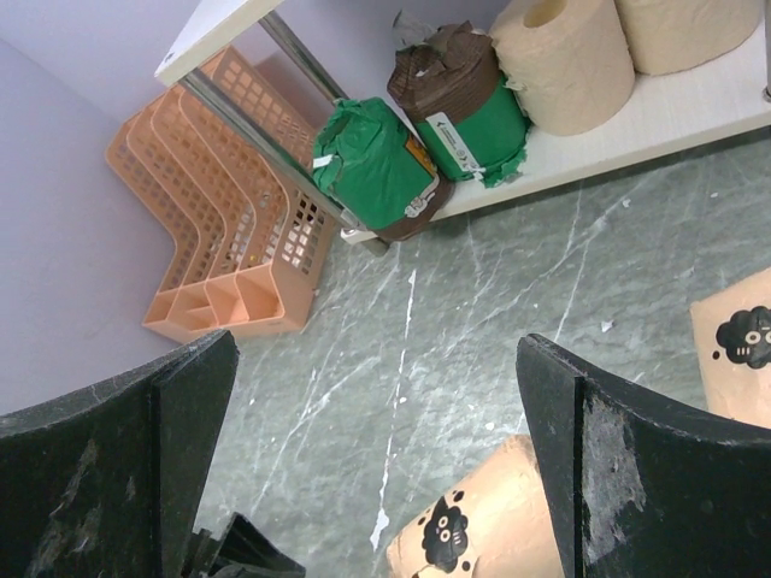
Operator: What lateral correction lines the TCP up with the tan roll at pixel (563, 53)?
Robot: Right: 15.2 cm
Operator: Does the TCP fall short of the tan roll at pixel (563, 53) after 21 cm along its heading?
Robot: Yes
